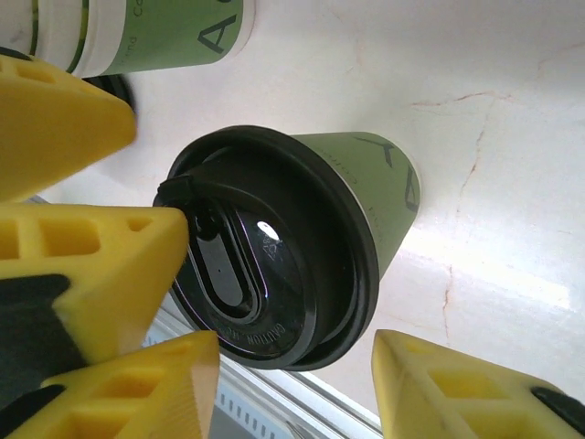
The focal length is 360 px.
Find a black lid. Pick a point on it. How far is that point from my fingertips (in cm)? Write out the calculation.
Where the fingertips would meet: pixel (295, 348), depth ≈ 9.4 cm
Black lid: pixel (279, 274), depth ≈ 10.0 cm
Ahead = object depth − fingertip depth = 10.0 − 9.4 = 0.6 cm
Right of the fingertips ≈ -0.5 cm
Down from the fingertips ≈ -1.8 cm
Distance = √(ahead² + right² + down²) = √(0.6² + (-0.5)² + (-1.8)²) = 2.0 cm
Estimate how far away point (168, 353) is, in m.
0.077
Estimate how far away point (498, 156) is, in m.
0.168
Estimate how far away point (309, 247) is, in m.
0.095
